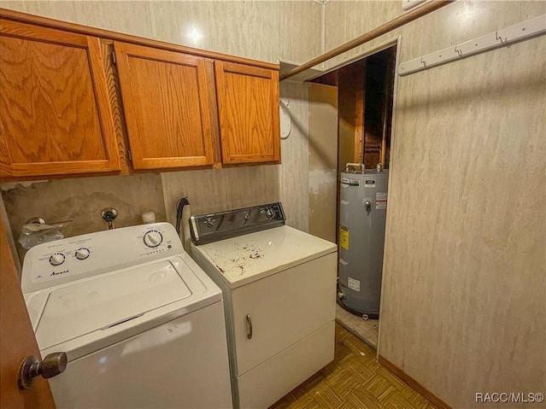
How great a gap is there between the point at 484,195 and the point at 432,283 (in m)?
0.55

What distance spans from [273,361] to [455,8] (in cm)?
193

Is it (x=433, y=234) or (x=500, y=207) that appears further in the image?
(x=433, y=234)

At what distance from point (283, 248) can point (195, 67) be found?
109cm

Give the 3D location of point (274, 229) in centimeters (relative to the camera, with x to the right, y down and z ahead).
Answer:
(1, 18, 180)

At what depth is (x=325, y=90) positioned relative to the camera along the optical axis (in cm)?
221

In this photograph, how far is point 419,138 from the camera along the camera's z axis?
1.28 metres

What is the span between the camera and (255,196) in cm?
188

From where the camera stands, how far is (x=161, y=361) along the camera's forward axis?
0.90m

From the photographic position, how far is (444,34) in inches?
44.0

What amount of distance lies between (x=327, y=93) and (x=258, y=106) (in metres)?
1.07

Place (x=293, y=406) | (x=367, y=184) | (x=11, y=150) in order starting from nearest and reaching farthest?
(x=11, y=150), (x=293, y=406), (x=367, y=184)

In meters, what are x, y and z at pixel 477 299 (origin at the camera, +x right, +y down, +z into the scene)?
(0.99, 0.46, 1.16)

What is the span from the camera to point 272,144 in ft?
5.14

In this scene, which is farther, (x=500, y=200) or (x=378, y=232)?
(x=378, y=232)

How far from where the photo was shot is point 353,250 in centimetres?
210

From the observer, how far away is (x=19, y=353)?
0.53 metres

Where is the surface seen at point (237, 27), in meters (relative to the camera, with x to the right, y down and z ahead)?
(-0.22, -1.13, 1.53)

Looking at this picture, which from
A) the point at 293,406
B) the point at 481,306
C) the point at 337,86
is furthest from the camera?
the point at 337,86

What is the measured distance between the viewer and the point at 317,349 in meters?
1.52

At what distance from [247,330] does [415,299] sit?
1002 millimetres

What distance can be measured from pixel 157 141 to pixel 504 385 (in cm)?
202
